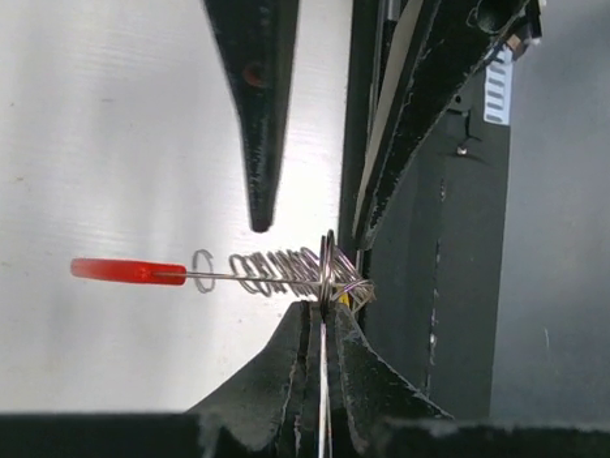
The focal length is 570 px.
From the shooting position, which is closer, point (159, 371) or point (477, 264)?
point (159, 371)

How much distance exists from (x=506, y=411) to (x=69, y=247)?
0.379 m

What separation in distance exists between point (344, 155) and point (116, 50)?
173 millimetres

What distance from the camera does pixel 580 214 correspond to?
1.721 feet

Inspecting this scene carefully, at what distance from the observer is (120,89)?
374 millimetres

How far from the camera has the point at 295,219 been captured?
0.415 metres

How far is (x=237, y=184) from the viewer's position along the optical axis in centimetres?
40.0

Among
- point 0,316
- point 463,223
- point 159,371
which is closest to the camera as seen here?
point 0,316

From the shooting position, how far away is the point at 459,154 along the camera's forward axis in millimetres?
470

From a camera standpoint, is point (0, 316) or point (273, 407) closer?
point (273, 407)

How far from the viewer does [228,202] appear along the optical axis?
1.302 ft

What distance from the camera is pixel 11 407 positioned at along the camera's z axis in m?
0.344

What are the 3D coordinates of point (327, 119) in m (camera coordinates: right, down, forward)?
(0.017, -0.082, 0.426)

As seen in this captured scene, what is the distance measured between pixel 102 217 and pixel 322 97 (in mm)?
179

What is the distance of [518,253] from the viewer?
49.4cm

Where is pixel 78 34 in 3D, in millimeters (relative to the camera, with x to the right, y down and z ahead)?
(-142, -122, 366)

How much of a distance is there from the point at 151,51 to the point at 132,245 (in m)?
0.129

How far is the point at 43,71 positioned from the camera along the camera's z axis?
1.172 ft

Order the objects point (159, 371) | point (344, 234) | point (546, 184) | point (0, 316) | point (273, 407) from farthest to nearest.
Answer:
point (546, 184)
point (344, 234)
point (159, 371)
point (0, 316)
point (273, 407)

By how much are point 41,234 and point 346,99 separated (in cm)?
23.2

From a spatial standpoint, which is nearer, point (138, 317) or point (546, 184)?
point (138, 317)

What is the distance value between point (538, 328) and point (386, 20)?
299mm

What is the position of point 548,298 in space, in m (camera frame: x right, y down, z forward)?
(0.223, 0.063, 0.507)
